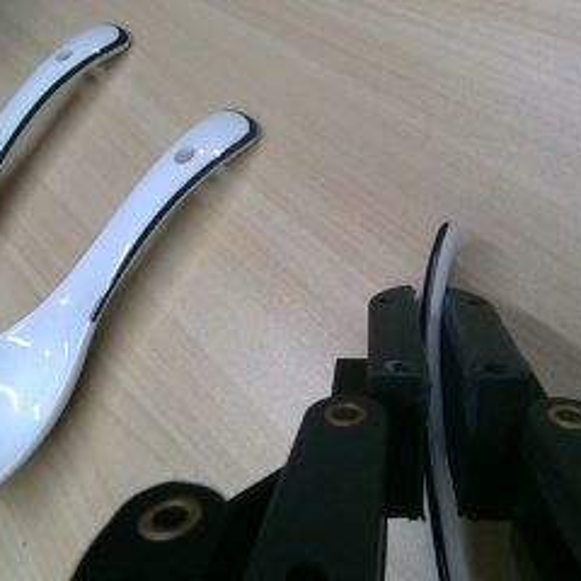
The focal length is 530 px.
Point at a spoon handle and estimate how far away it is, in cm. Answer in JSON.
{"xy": [223, 134], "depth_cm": 14.5}
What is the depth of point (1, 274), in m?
0.17
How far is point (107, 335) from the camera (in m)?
0.15
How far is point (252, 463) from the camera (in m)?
0.12
